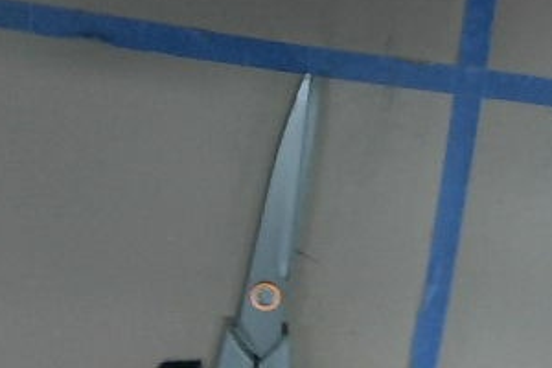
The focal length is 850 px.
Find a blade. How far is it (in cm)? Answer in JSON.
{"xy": [264, 308], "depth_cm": 31.0}
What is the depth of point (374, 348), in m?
0.320
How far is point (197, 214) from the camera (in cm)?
30.5
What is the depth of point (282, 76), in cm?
29.5
